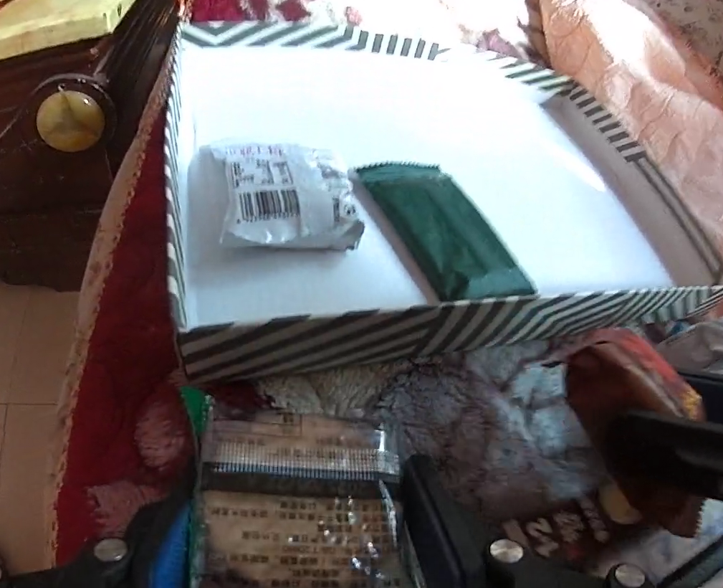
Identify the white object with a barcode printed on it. It is a sealed, crinkled packet.
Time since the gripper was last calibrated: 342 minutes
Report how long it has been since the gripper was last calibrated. 342 minutes
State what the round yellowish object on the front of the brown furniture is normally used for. Pulling open a drawer or door
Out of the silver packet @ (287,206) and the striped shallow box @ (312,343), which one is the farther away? The silver packet
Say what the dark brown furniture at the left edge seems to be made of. Dark, polished wood
